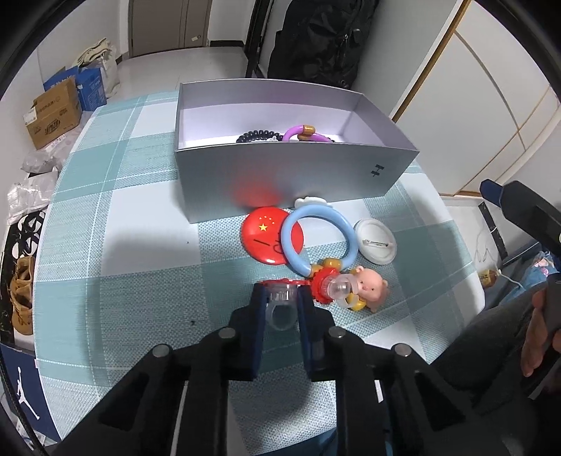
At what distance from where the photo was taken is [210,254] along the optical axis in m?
0.132

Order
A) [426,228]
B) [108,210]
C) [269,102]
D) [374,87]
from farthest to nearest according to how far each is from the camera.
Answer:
[374,87]
[426,228]
[269,102]
[108,210]

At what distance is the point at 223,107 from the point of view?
0.158m

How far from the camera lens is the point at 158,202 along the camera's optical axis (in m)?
0.140

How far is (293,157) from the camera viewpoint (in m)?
0.115

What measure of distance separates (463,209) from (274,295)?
1.579 metres

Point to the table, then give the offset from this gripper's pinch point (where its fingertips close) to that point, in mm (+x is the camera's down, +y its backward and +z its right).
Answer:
[141, 246], offset (-30, 9, -92)

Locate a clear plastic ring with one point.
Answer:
(279, 307)

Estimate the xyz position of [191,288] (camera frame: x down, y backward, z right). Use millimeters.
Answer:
(29, -119, -53)

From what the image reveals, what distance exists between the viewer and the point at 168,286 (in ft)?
0.379

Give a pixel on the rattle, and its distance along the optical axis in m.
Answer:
[317,246], 0.152 m

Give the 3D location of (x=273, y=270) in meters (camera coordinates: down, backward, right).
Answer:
(0.020, -0.136, -0.004)

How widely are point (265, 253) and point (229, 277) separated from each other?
0.028m

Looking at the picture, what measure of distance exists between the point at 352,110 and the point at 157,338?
26.8cm

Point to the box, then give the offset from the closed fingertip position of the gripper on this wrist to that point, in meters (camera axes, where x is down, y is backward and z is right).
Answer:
[287,176], offset (-0.073, 0.002, 0.005)

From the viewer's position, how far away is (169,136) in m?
0.176

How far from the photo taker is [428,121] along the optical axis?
376 millimetres

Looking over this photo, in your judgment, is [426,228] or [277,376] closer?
[277,376]

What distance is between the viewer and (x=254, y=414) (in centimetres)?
9.0

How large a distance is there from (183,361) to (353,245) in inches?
5.17

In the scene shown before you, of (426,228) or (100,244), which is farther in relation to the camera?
(426,228)
